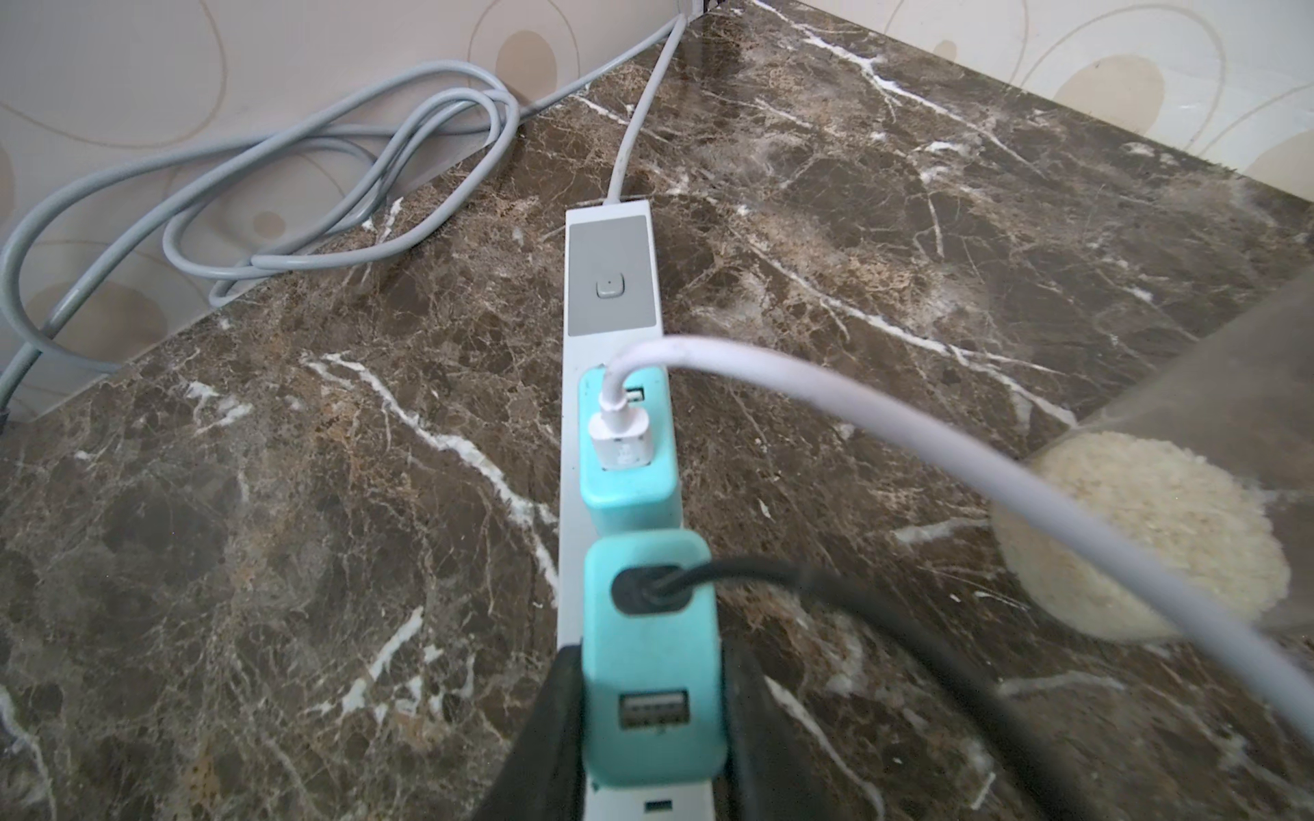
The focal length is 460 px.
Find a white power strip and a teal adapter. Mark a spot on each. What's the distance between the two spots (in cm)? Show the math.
White power strip: at (613, 300), depth ≈ 20.3 cm
Teal adapter: at (654, 728), depth ≈ 8.0 cm
Gap across the image ≈ 9.8 cm
Depth gap = 20.3 - 8.0 = 12.3 cm
Total distance = √(gap across the image² + depth gap²) = √(9.8² + 12.3²) = 15.7 cm
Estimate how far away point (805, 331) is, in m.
0.226
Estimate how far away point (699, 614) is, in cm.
8.5
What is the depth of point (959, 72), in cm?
31.3
